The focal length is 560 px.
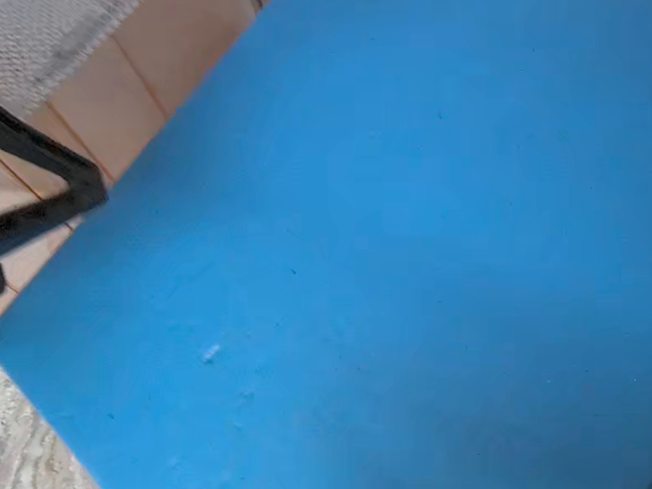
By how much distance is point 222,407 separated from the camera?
190 mm

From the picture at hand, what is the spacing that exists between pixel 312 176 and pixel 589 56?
0.111 m

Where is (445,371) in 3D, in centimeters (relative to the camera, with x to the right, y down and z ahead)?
(3.6, 3.7, 16.9)

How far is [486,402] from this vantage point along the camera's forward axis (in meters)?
0.160

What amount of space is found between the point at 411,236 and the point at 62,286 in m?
0.160

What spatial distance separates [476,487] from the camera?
0.148 metres

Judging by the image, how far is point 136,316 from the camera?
228 mm

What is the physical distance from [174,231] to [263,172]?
45 mm

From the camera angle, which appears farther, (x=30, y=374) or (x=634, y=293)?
(x=30, y=374)

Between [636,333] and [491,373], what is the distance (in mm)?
41

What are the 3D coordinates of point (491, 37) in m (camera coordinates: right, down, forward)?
(0.067, -0.076, 0.242)

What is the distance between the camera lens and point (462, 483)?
0.149m

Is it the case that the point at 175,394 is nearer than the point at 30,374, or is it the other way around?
the point at 175,394

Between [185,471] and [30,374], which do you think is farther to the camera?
[30,374]

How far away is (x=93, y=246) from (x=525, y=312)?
0.630 ft

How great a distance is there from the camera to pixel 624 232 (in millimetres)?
174

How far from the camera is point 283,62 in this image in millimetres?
283

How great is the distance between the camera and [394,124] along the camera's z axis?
23.5 centimetres

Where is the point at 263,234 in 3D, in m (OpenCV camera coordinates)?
(-0.025, -0.002, 0.227)

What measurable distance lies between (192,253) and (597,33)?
175 millimetres

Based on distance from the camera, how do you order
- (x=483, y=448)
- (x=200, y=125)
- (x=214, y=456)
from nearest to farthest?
(x=483, y=448) → (x=214, y=456) → (x=200, y=125)

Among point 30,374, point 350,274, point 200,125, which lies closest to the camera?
point 350,274

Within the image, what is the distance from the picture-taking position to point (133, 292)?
0.236 m
